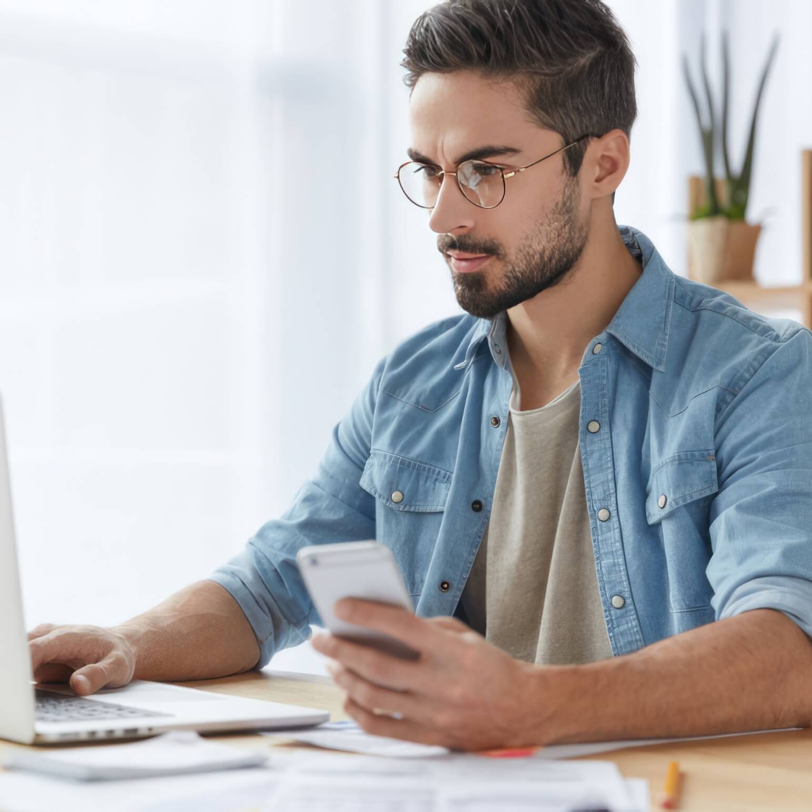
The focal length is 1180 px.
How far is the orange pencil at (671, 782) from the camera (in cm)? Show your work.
Edges: (676, 762), (668, 809)
True size parallel to the image plane ≈ 3.4 cm
Size in pixels = √((676 - 668)² + (809 - 762)²) = 48 px
Depth = focal length · true size / size in pixels = 1180 · 3.4 / 48 = 83.6 cm
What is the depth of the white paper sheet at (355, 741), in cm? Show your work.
Edges: (293, 731), (449, 754)
True size parallel to the image plane ≈ 12.9 cm
Size in pixels = √((449 - 293)² + (754 - 731)²) = 158 px
Depth = focal length · true size / size in pixels = 1180 · 12.9 / 158 = 96.3 cm
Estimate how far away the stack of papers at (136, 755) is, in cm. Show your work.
Edges: (16, 770), (251, 748)
True size parallel to the image plane ≈ 17.7 cm
Size in pixels = √((251 - 16)² + (770 - 748)²) = 236 px
Depth = focal length · true size / size in pixels = 1180 · 17.7 / 236 = 88.5 cm
